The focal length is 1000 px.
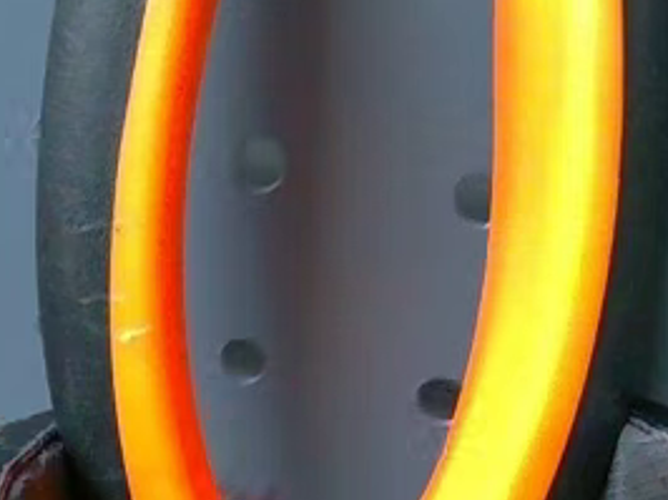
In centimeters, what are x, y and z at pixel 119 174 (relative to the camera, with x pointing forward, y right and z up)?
(7.9, -1.7, 0.6)

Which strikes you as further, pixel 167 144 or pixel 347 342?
pixel 347 342

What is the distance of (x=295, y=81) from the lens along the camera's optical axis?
4.17 inches

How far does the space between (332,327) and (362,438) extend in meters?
0.014

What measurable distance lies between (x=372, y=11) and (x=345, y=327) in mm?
34

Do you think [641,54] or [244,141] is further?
[244,141]

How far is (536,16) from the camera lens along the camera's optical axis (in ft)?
0.271

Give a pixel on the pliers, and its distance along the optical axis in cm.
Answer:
(169, 280), 8.2 cm

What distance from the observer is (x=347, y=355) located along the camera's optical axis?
4.50 inches

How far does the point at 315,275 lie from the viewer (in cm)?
11.2

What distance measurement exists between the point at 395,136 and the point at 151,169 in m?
0.033

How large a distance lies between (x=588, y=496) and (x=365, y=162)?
4.1 centimetres

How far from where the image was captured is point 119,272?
8.0 centimetres

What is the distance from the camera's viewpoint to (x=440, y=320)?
111mm

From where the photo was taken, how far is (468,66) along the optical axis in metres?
0.102

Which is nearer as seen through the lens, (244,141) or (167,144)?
(167,144)

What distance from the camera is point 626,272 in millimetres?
84

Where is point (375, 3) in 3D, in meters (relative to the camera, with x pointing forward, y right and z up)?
(0.102, 0.004, 0.024)
